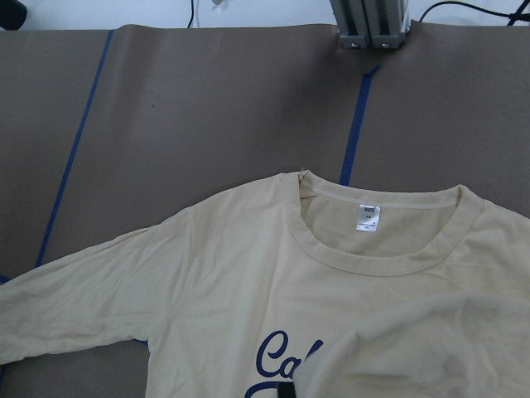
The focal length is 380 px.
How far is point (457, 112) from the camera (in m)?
0.37
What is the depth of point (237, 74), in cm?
47.6
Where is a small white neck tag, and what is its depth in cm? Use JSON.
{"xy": [368, 213], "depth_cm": 38.1}
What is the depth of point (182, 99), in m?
0.50
